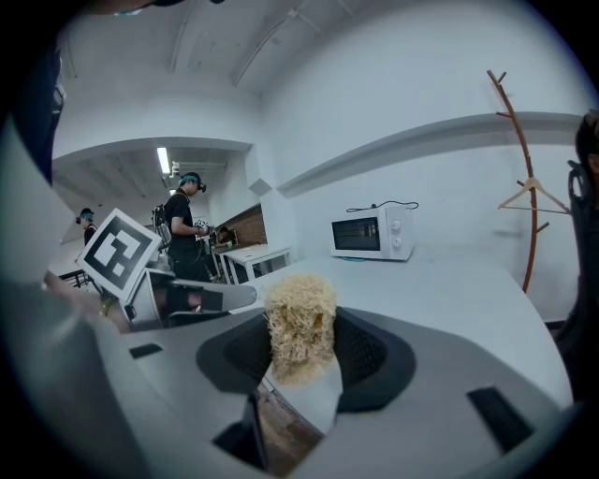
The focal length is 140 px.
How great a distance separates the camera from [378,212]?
1.917 ft

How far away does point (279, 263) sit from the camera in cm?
195.6

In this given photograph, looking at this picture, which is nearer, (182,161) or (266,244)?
(266,244)

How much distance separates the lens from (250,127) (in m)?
1.547

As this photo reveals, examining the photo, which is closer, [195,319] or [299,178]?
[195,319]

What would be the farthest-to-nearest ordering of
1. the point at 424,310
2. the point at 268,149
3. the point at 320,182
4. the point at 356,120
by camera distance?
the point at 268,149 > the point at 320,182 > the point at 356,120 > the point at 424,310

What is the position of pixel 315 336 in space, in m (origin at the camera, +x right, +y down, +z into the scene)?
(0.009, 0.071, 0.090)

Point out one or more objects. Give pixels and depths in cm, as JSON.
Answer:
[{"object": "scrubber", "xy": [299, 322], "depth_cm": 9.0}]

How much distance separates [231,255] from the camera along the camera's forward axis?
1.540 m

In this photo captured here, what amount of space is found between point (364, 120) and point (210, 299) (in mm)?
1265

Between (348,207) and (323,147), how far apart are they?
58.2 cm

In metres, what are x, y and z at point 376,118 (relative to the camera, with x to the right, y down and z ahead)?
(0.509, -0.833, 0.739)

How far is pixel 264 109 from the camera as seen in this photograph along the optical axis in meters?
1.603

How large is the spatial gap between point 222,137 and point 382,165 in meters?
1.736

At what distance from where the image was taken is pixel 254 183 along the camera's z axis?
5.719ft

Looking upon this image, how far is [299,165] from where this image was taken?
53.70 inches

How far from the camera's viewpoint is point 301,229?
1.747 m

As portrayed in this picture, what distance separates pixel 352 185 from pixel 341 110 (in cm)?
64.5
